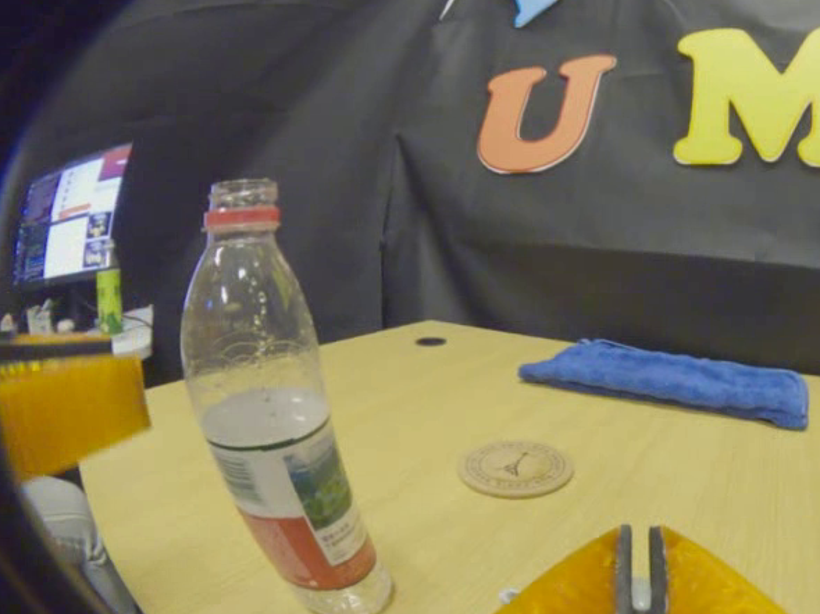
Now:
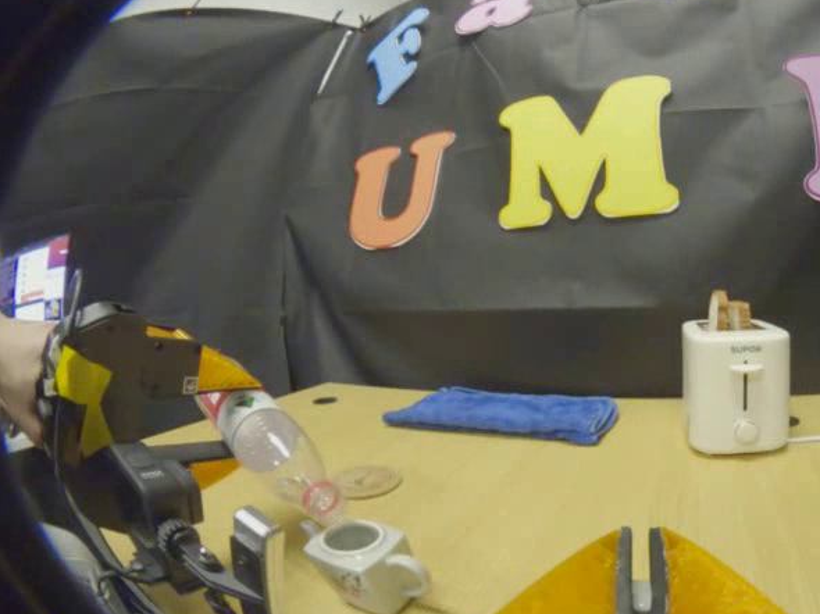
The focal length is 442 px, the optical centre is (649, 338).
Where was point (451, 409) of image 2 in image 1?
[609, 367]
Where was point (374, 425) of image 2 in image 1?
[505, 379]
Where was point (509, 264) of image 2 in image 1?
[682, 204]
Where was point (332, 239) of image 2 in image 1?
[454, 161]
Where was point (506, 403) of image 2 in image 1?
[679, 367]
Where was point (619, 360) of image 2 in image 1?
[807, 329]
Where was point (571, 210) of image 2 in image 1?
[768, 152]
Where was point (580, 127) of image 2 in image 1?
[780, 65]
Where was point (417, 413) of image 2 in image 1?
[567, 369]
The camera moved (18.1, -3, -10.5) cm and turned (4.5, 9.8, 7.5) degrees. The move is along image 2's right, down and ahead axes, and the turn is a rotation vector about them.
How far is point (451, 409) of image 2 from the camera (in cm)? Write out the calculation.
Same point in image 1: (609, 367)
Lens distortion: too large to triangulate
Depth by eye ≈ 65.5 cm
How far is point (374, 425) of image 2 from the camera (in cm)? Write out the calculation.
Same point in image 1: (505, 379)
Lens distortion: too large to triangulate
Depth by eye ≈ 62.0 cm
